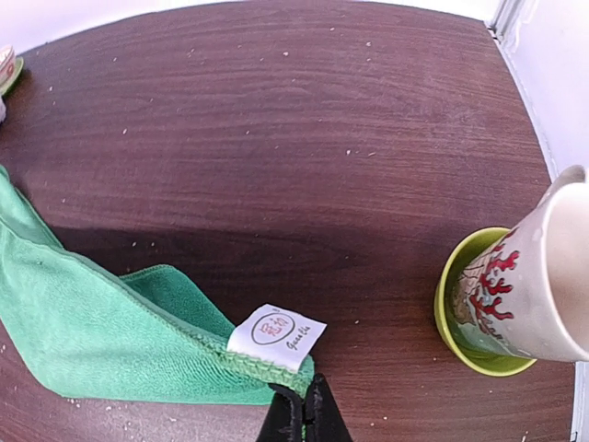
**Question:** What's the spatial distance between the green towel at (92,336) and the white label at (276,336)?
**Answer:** As the crow flies, the green towel at (92,336) to the white label at (276,336) is 8.3in.

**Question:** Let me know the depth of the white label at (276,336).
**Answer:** The photo places the white label at (276,336) at a depth of 3.7in.

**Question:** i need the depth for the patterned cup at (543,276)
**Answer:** The patterned cup at (543,276) lies at roughly 4.1in from the camera.

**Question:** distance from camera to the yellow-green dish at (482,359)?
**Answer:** The photo places the yellow-green dish at (482,359) at a depth of 7.5in.

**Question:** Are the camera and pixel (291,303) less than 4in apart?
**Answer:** No

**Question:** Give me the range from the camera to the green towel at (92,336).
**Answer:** The green towel at (92,336) has a depth from the camera of 8.3in.

